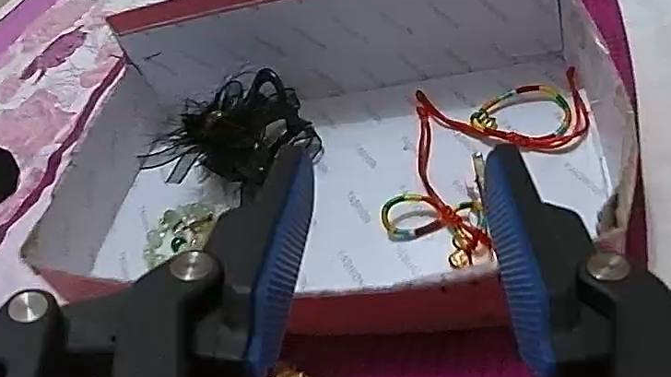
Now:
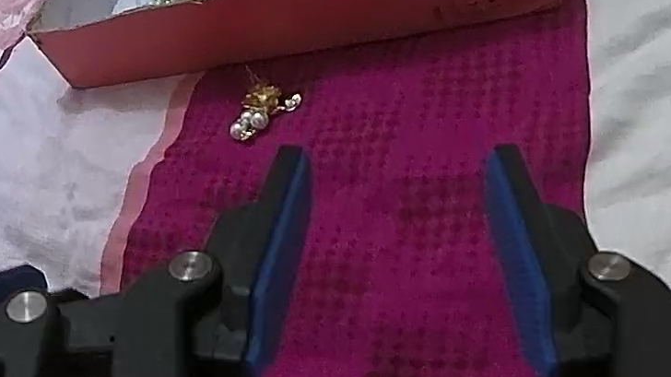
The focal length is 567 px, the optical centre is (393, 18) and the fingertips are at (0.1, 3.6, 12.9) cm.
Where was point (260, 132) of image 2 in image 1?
out of view
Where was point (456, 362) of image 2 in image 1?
out of view
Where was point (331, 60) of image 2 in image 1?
[366, 354]
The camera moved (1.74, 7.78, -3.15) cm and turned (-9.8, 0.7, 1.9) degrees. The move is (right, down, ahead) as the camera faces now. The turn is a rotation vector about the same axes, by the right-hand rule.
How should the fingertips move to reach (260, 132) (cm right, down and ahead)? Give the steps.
In image 1: out of view, so can't triangulate
Estimated depth ≈ 22.4 cm
Right of the camera ≈ -5.4 cm
Down from the camera ≈ 4.7 cm
From the fingertips = (right, down, depth) − fingertips = (-5.4, 4.7, 22.4) − (0.1, 3.6, 12.9) = (-5.5, 1.1, 9.5) cm
If I closed now, would that point be between the fingertips? no
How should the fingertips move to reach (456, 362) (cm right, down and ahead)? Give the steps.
In image 1: out of view, so can't triangulate
Estimated depth ≈ 13.6 cm
Right of the camera ≈ 1.8 cm
Down from the camera ≈ 9.6 cm
From the fingertips = (right, down, depth) − fingertips = (1.8, 9.6, 13.6) − (0.1, 3.6, 12.9) = (1.7, 6.0, 0.7) cm
If I closed now, would that point be between the fingertips? no
